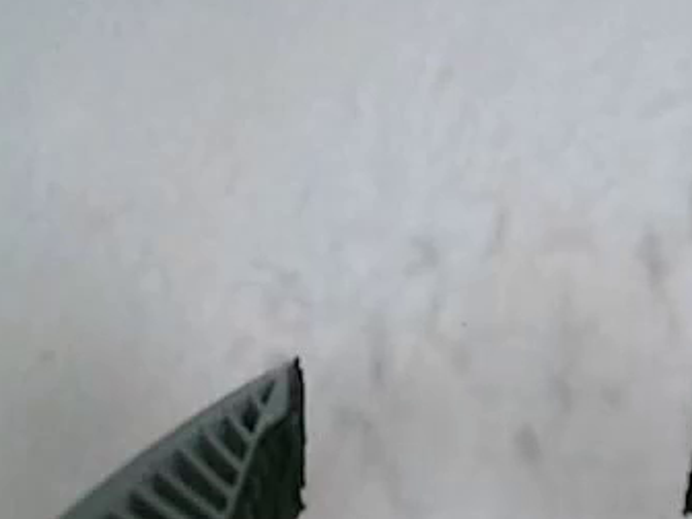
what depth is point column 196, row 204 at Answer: 9.2in from the camera.
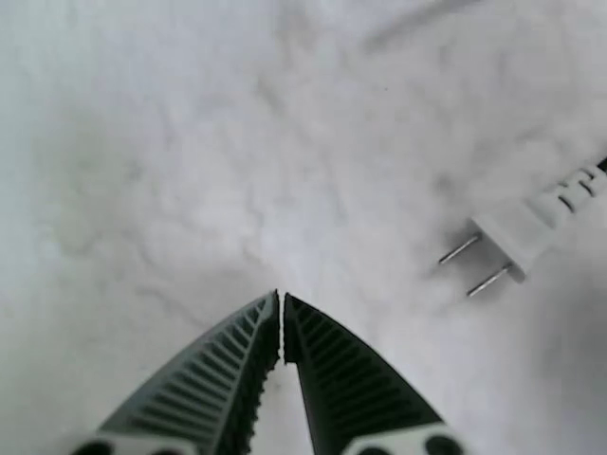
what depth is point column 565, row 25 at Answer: 4.6in from the camera.
